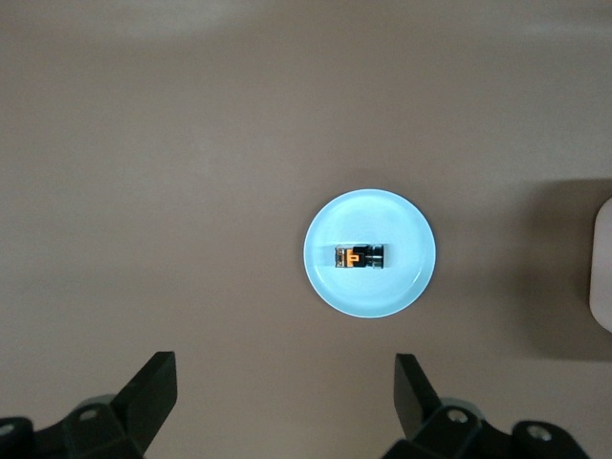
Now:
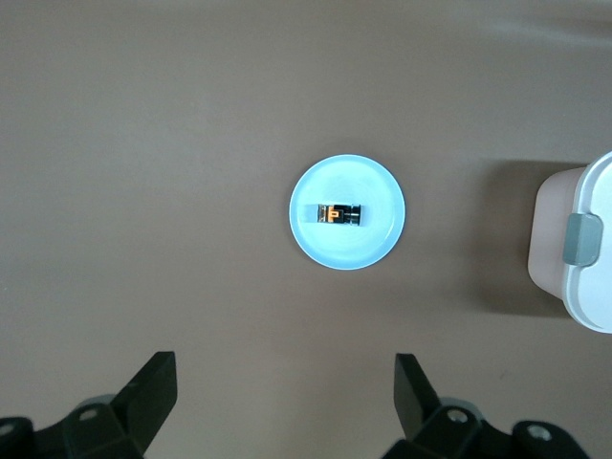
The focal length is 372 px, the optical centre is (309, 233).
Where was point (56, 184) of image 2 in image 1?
[61, 238]
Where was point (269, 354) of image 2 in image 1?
[291, 410]
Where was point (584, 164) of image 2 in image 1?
out of view
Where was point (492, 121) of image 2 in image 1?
[534, 137]
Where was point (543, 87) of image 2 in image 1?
[596, 91]
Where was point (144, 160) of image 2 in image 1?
[146, 207]
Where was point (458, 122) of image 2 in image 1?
[492, 142]
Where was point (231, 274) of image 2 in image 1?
[246, 326]
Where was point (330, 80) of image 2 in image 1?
[340, 106]
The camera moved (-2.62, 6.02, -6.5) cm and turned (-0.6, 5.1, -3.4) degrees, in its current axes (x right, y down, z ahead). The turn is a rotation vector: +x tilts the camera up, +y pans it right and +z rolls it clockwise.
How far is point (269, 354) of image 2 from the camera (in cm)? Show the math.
In image 1: (291, 410)
Lens distortion: small
With the camera's turn undone = (291, 410) rotated by (0.6, -5.1, 3.4) degrees = (247, 405)
Disparity in y = 405 - 354 = 51 px
Pixels from centre = 405 - 233 = 172 px
Depth = (focal length * move down - pixels from centre * move ahead) / disparity = (372 * 6.02 - 172 * (-6.5)) / 51 = (2239.44 - (-1118)) / 51 = 3357.44 / 51 = 65.8 cm
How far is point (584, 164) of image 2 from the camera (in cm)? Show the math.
In image 1: out of view, so can't triangulate
Depth ~ 59.8 cm
